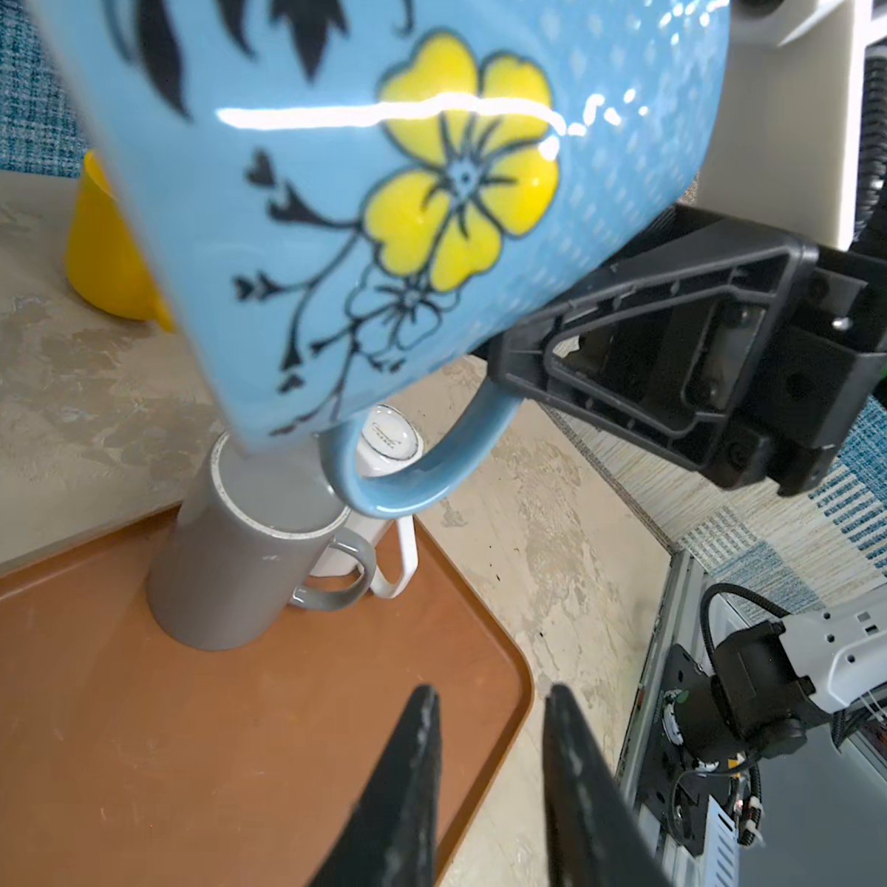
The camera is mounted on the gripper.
Listing them right to left as the camera sees them, which should I name first, the blue mug located at (x=380, y=171) or the yellow mug located at (x=109, y=275)?
the blue mug

Suppose someone nudged the yellow mug located at (x=109, y=275) closer to the gripper. In the camera's view, would it shift left or right?
right

Rebuilding this photo as paper cutout layers, should the blue mug located at (x=380, y=171) be placed behind the yellow mug located at (x=109, y=275)?
no

